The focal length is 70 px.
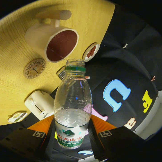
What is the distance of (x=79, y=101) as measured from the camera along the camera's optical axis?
0.094m

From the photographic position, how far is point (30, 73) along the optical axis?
0.710ft

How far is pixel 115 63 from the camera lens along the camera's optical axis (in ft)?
2.637

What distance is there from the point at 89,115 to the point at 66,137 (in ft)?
0.196

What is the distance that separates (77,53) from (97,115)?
25.24 inches

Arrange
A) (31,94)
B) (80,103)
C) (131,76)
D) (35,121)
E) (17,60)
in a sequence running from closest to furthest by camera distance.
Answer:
(80,103)
(17,60)
(31,94)
(35,121)
(131,76)

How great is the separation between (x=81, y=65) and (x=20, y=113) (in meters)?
0.485

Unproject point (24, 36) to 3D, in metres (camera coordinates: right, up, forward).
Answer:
(-0.121, 0.120, 0.099)

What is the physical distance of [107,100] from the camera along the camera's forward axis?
0.678 meters

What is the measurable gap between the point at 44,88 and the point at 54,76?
0.355ft

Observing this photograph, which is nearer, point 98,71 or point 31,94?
point 31,94

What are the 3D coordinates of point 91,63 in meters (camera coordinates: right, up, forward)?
(0.122, 0.220, 0.780)

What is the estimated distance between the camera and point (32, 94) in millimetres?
297

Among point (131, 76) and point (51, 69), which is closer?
point (51, 69)

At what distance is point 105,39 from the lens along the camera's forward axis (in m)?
0.837

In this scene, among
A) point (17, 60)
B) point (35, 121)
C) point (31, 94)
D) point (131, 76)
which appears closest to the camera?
point (17, 60)

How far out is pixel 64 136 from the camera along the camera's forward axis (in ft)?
0.283

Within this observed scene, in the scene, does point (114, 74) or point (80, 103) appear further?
point (114, 74)

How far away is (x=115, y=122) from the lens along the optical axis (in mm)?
621

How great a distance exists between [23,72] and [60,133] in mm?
225

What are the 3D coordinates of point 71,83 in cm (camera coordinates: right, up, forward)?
(-1.2, -0.3, 9.9)

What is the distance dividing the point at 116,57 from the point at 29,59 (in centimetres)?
93.7

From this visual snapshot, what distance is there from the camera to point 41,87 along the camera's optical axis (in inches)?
14.65
